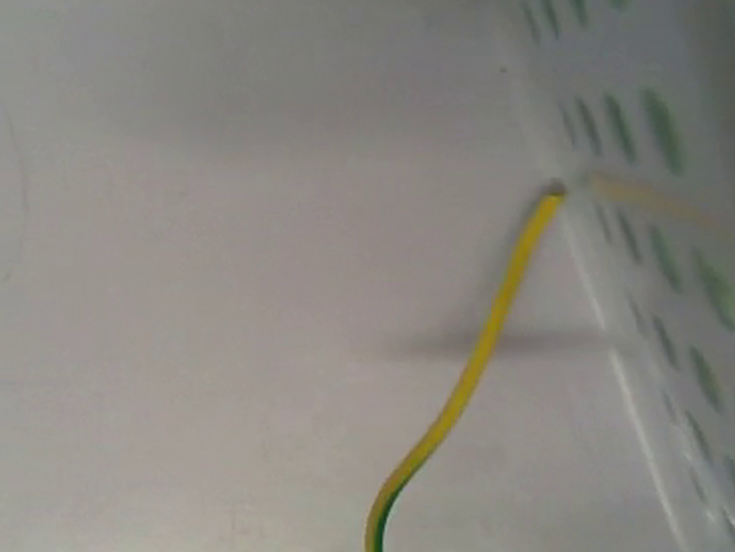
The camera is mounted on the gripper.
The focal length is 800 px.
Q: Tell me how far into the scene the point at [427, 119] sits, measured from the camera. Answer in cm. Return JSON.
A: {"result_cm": 14}
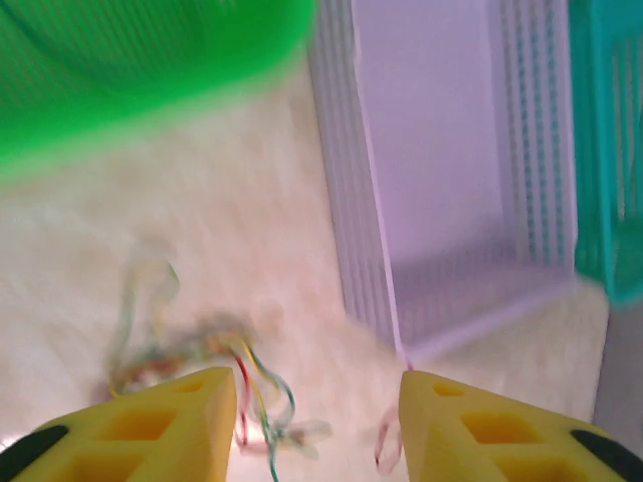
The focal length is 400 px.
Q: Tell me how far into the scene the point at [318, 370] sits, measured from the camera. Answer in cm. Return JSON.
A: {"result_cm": 36}
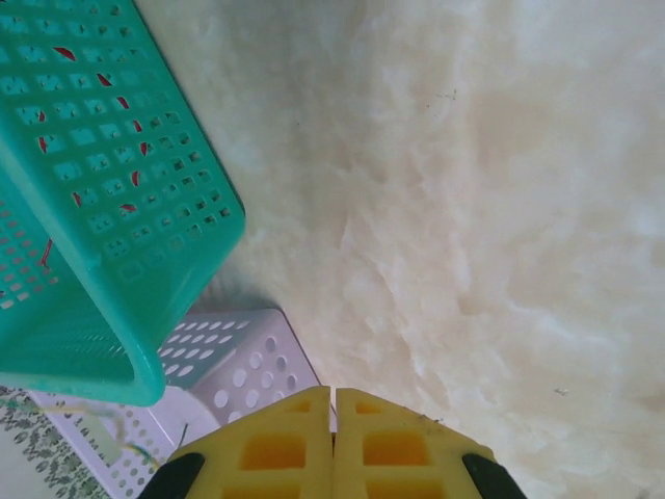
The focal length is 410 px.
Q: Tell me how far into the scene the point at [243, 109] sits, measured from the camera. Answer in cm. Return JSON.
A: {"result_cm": 20}
